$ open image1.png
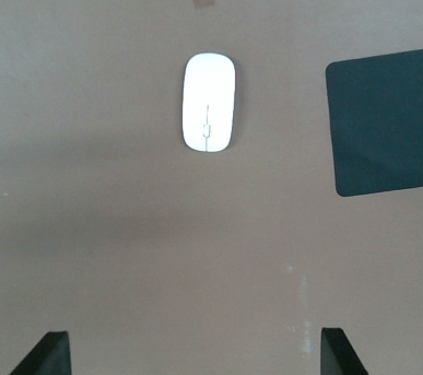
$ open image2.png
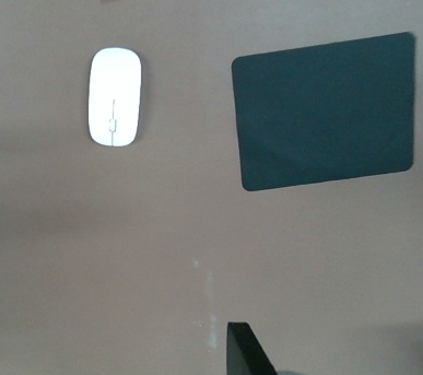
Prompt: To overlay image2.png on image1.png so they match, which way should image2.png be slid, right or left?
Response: Right.

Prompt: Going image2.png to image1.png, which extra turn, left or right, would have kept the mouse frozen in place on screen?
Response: Right.

